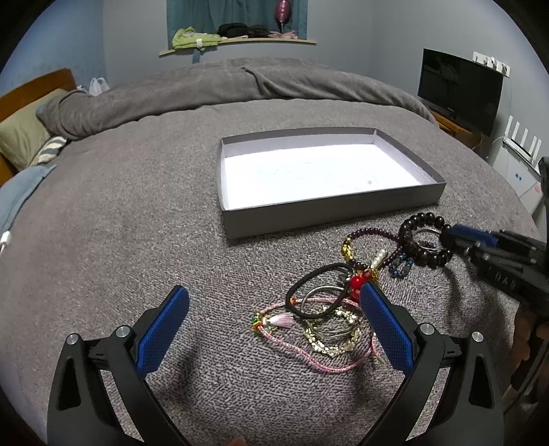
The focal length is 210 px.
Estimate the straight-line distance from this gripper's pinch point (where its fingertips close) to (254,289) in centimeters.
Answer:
3.9

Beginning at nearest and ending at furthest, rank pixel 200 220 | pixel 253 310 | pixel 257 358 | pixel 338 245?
1. pixel 257 358
2. pixel 253 310
3. pixel 338 245
4. pixel 200 220

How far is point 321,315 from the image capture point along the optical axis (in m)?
0.14

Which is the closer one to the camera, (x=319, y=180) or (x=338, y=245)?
(x=338, y=245)

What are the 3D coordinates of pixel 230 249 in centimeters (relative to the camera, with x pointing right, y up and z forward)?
(-4.2, -2.1, 19.5)

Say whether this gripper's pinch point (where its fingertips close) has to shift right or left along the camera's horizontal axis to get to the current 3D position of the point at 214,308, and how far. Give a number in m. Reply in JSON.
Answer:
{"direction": "left", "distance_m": 0.045}

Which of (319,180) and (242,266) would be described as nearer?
(242,266)

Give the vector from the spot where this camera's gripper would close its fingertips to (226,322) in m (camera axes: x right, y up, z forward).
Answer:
(-0.035, -0.035, 0.010)

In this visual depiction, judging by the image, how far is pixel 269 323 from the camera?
0.445 ft

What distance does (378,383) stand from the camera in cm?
10.1

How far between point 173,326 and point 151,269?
0.370 feet

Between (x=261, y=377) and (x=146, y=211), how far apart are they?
238 millimetres

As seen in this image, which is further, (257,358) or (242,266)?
(242,266)

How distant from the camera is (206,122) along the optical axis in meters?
0.48

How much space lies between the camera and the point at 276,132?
0.32 metres

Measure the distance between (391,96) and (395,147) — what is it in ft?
1.87

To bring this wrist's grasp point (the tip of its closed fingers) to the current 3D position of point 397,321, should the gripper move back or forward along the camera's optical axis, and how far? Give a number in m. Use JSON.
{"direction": "back", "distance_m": 0.059}

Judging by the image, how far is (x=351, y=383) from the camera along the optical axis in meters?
0.10

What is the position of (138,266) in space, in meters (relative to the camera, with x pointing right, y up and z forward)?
(-0.138, -0.040, 0.179)

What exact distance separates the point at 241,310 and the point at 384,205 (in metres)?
0.18

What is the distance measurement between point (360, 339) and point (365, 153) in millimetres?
313

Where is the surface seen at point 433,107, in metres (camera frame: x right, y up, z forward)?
(1.173, 0.875, 1.042)

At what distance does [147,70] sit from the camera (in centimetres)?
143.2

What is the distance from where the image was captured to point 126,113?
58.3 centimetres

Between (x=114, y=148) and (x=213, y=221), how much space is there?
1.535 feet

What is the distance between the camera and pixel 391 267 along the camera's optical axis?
167 mm

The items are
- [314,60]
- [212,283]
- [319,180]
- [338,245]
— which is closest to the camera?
[212,283]
